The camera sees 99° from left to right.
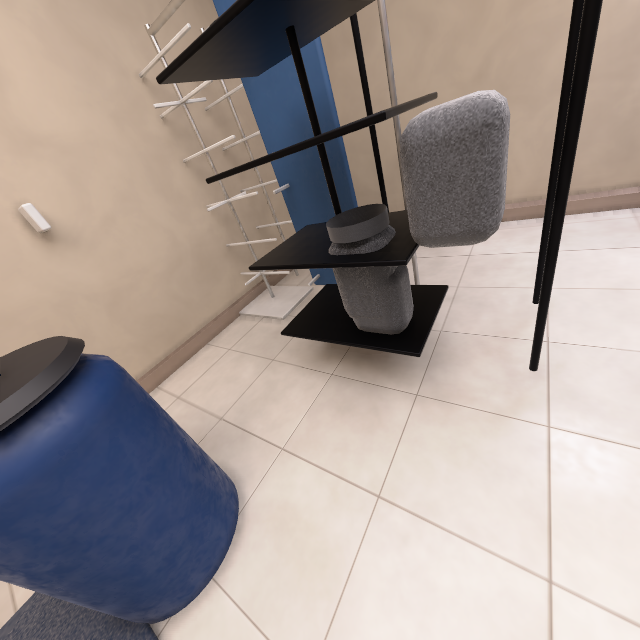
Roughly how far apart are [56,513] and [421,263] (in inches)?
82.88

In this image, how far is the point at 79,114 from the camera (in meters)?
1.390

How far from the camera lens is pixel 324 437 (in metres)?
1.098

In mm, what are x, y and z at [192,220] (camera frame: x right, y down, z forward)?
(-890, -694, 1905)

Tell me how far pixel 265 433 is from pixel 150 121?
75.66 inches

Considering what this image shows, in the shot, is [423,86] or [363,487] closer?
[363,487]

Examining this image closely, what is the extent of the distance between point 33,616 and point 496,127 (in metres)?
1.864

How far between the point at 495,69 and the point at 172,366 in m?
2.872

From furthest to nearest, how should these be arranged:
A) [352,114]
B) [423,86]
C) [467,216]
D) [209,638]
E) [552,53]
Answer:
1. [352,114]
2. [423,86]
3. [552,53]
4. [209,638]
5. [467,216]

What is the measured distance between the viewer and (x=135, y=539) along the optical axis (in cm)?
64.2

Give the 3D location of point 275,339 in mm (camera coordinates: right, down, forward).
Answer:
(-292, 128, 1789)

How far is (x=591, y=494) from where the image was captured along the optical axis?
72.1 cm

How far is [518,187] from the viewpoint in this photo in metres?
2.068

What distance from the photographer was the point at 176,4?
124.4cm

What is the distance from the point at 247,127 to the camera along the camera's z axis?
2203mm

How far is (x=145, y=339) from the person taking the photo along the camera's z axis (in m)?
1.727

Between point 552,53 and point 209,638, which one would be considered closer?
point 209,638

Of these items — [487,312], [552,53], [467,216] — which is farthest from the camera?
[552,53]

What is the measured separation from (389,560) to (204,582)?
54.9cm

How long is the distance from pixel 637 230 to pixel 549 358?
1.221m

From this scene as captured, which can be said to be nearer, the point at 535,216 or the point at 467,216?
the point at 467,216

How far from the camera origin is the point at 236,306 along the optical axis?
2203 millimetres

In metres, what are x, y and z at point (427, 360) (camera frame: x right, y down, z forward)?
(0.495, 0.186, 1.257)
